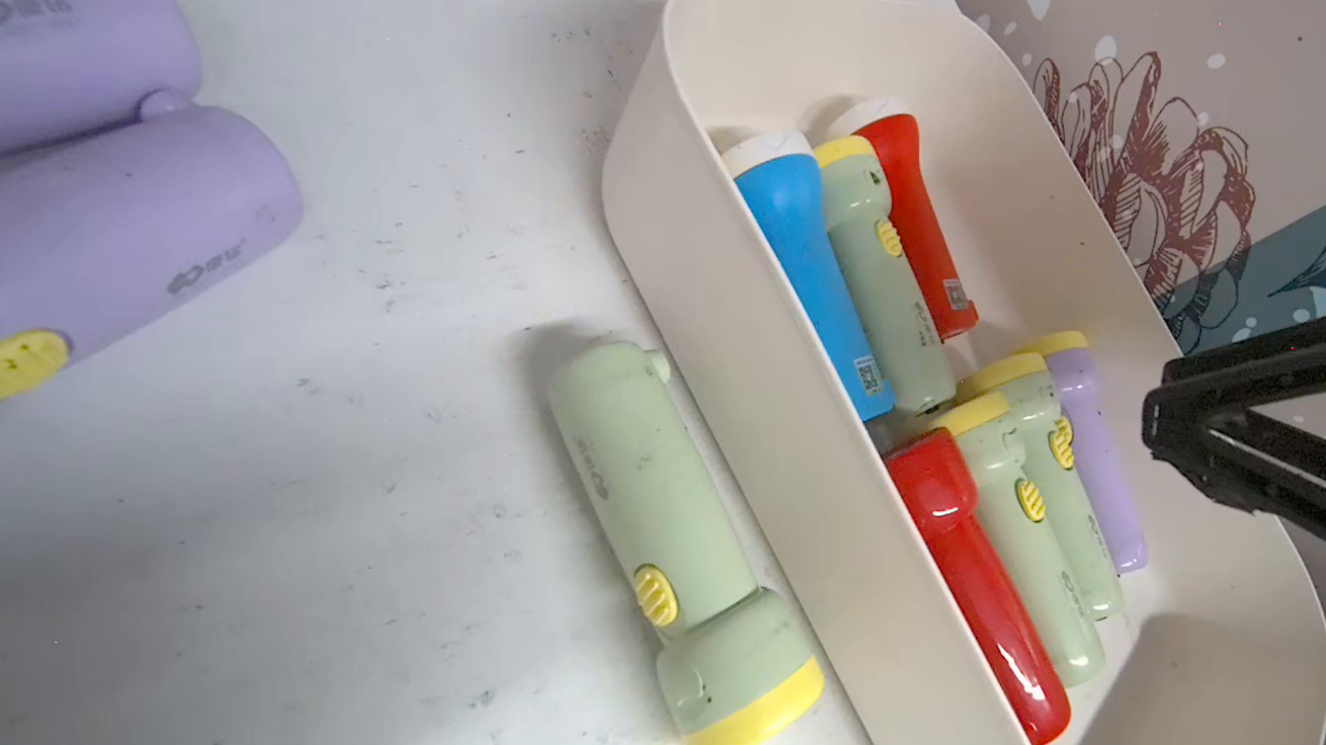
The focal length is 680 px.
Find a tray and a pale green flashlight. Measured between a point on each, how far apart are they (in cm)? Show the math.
Tray: pixel (682, 279), depth ≈ 23.7 cm
Pale green flashlight: pixel (673, 530), depth ≈ 20.2 cm
Offset across the image ≈ 7.7 cm
Depth offset = 23.7 − 20.2 = 3.5 cm
Distance = √(offset across the image² + depth offset²) = √(7.7² + 3.5²) = 8.5 cm
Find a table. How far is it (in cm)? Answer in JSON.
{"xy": [262, 656], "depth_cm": 16.6}
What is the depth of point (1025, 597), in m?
0.283
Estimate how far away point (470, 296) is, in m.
0.230
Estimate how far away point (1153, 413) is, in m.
0.190
